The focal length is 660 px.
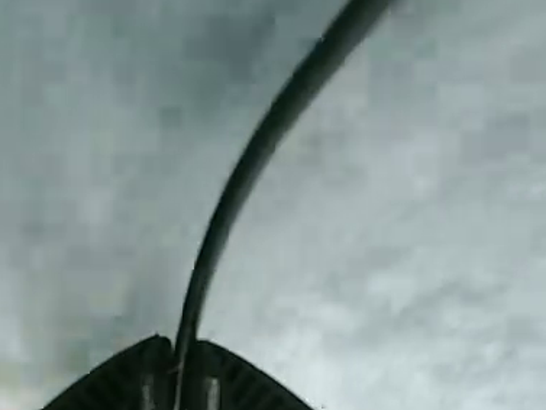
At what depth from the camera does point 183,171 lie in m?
0.139

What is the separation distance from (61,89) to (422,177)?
7.2 centimetres

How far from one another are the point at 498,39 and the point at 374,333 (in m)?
0.089

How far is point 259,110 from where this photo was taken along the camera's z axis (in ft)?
0.404

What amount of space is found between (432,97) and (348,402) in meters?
0.117

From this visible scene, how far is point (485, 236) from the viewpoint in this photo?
13.7 cm

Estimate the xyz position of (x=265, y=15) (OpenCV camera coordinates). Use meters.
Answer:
(-0.001, -0.031, 0.109)

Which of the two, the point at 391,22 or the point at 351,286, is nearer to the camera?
the point at 391,22

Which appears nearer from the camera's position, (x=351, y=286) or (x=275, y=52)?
(x=275, y=52)

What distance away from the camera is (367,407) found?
0.660 ft

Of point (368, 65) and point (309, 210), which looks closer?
point (368, 65)

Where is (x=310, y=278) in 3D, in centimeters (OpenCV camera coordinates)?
(0.9, 1.8, 15.9)

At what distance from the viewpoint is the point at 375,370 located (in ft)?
0.604

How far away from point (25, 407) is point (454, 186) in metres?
0.179

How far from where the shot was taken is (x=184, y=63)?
0.118 meters

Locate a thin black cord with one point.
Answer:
[267, 144]

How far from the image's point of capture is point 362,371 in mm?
186

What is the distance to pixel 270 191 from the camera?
13.9 centimetres
